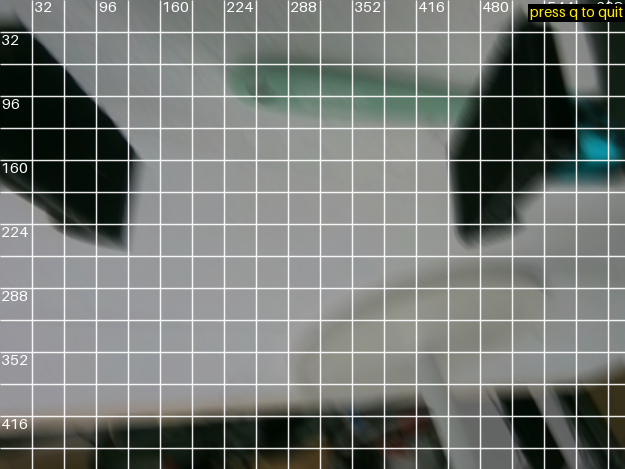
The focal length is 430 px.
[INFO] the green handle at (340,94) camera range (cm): 14
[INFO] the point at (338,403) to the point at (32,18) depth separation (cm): 28
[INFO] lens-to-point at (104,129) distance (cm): 9
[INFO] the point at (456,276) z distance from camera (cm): 26
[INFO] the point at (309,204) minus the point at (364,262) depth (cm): -5
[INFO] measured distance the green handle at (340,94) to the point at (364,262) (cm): 12
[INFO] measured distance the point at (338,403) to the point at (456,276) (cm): 20
